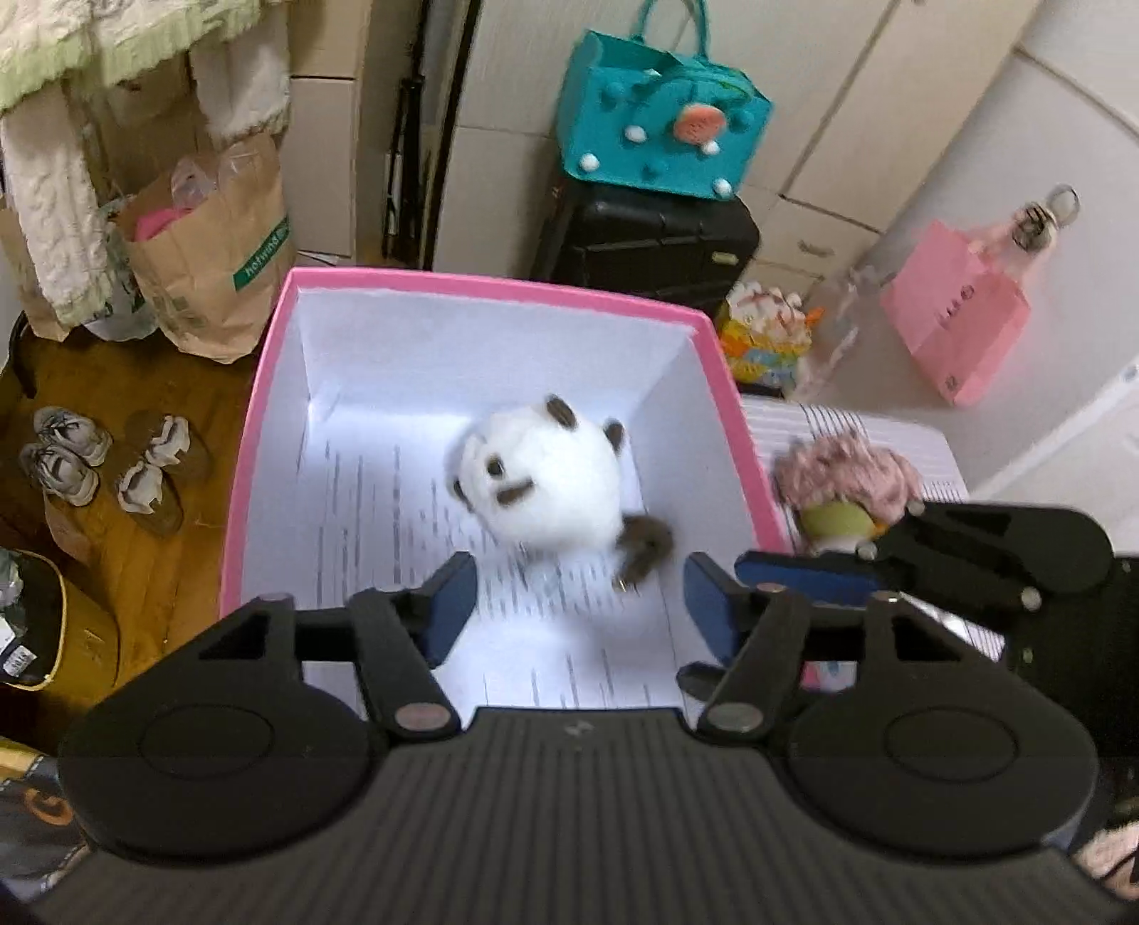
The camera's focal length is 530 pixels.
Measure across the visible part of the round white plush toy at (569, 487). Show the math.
Physical span ≈ 12.0 cm
Endpoints: (458, 442), (672, 530)
Span in pixels = √((672 - 458)² + (530 - 442)²) = 231 px
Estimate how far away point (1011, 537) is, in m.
0.131
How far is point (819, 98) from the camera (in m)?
0.761
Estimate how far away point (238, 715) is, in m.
0.050
